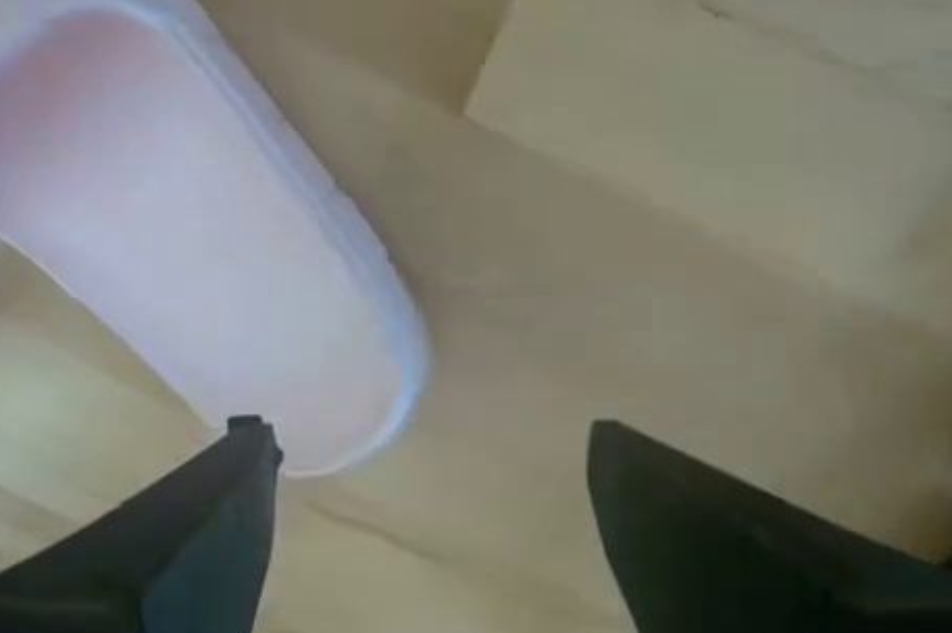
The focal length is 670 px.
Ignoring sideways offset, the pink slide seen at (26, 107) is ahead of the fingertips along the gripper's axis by 9.4 centimeters.
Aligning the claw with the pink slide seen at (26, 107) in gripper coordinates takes 10.8 centimeters to the left and 5.1 centimeters up.
